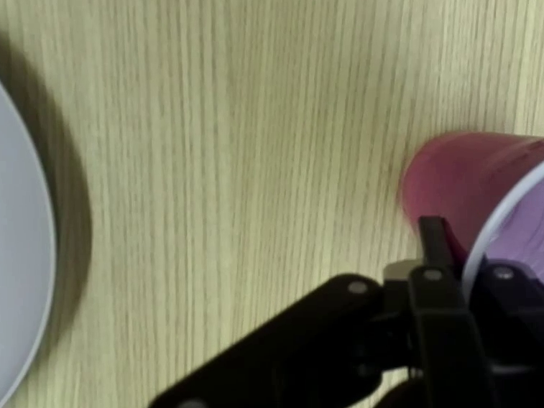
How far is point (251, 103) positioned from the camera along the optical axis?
9.55 inches

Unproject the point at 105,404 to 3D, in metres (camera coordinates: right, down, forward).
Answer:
(-0.081, 0.100, 0.276)

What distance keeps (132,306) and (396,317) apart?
0.175 meters

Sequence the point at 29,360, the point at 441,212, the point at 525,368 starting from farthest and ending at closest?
the point at 29,360, the point at 441,212, the point at 525,368

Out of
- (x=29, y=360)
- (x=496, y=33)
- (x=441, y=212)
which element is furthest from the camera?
(x=29, y=360)

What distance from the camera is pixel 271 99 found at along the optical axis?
0.794ft

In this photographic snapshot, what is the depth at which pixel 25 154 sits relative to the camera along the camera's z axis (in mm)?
244

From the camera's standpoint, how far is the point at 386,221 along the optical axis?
9.90 inches

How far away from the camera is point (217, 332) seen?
0.264 m

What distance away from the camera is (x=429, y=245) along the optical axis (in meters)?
0.142

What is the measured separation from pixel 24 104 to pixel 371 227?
16.5 centimetres

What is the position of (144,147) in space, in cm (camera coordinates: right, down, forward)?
(-5.7, -2.6, 24.8)

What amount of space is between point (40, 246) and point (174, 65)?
0.101 metres

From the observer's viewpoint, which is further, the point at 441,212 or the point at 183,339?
the point at 183,339

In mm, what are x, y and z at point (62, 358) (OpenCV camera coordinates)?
(-100, 75, 272)

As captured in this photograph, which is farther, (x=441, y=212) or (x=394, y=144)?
(x=394, y=144)

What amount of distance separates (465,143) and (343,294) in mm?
109

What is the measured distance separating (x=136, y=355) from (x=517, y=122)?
0.217 metres

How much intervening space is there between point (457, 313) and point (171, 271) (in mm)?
179

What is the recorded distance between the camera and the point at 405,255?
10.02 inches

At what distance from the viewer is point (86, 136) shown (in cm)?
24.8

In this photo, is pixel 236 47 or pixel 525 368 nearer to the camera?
pixel 525 368

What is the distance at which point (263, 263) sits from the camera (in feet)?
0.848
